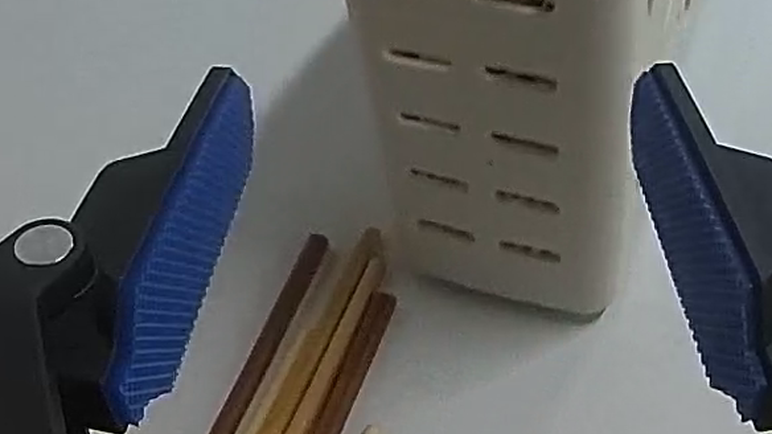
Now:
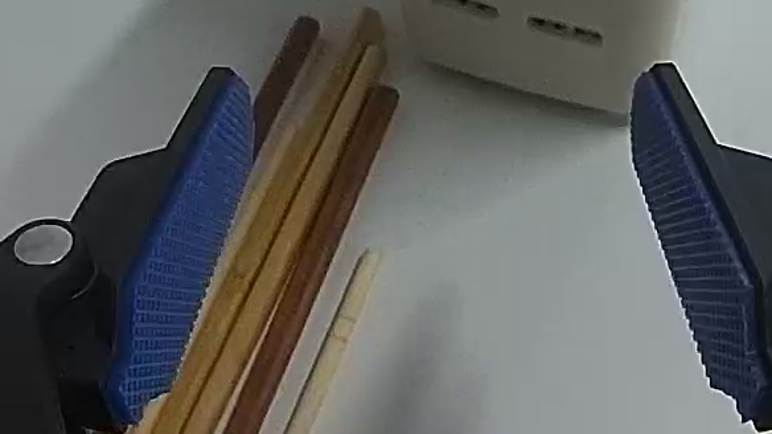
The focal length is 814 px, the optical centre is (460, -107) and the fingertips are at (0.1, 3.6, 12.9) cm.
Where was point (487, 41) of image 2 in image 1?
[467, 258]
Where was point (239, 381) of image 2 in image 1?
out of view
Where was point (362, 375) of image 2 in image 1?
out of view
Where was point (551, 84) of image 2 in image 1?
[522, 290]
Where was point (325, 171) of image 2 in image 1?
[333, 365]
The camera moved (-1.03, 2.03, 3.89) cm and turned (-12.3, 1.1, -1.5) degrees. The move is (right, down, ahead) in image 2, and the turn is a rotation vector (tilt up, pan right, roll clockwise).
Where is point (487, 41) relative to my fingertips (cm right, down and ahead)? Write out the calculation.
Same point in image 1: (467, 258)
Lens distortion: significant, but it mostly cancels in the depth
Corrected for the turn = (467, 258) rotated by (12.3, -1.1, 1.5) degrees = (445, 64)
Disparity in x = 445 − 487 = -42 px
Pixels from centre = 445 − 460 = -15 px
Depth = (focal length × move right − pixels from centre × move ahead) / disparity = (814 × (-1.03) − (-15) × 3.89) / (-42) = (-838.42 − (-58.35)) / (-42) = -780.07 / (-42) = 18.6 cm
Right of the camera = (x − centre x) × depth / focal length = (487 − 460) × 18.6 / 814 = 0.6 cm
Down from the camera = (y − centre y) × depth / focal length = (41 − (-107)) × 18.6 / 814 = 3.4 cm
Offset = (right, down, depth) − fingertips = (0.6, 3.4, 18.6) − (0.1, 3.6, 12.9) = (0.5, -0.2, 5.7) cm
Is that point where the fingertips would close? no
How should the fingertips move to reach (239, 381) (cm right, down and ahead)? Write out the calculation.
Same point in image 1: out of view, so can't triangulate
Estimated depth ≈ 14.2 cm
Right of the camera ≈ -4.6 cm
Down from the camera ≈ 10.1 cm
Offset = (right, down, depth) − fingertips = (-4.6, 10.1, 14.2) − (0.1, 3.6, 12.9) = (-4.7, 6.5, 1.3) cm
Is that point where the fingertips would close? no
